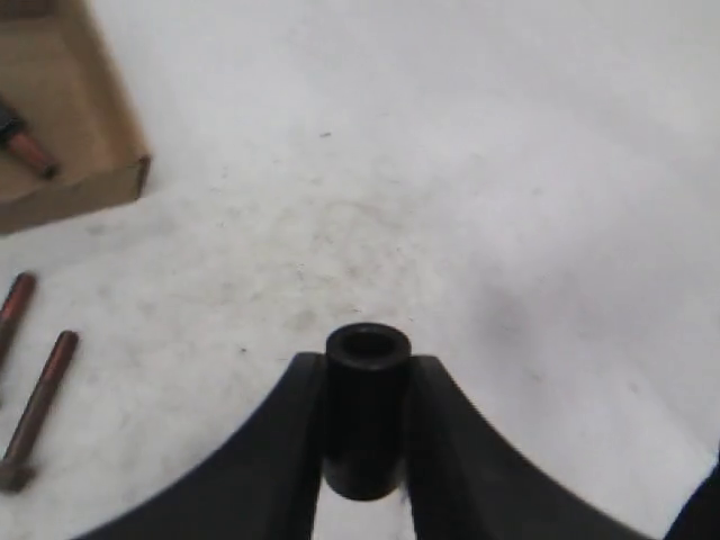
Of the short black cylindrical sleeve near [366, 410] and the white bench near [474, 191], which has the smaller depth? the short black cylindrical sleeve
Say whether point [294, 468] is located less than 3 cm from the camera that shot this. no
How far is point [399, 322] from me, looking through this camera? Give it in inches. 15.1 in
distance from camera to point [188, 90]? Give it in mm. 428 mm
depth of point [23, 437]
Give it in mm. 263 mm
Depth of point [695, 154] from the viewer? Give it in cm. 64.8 cm
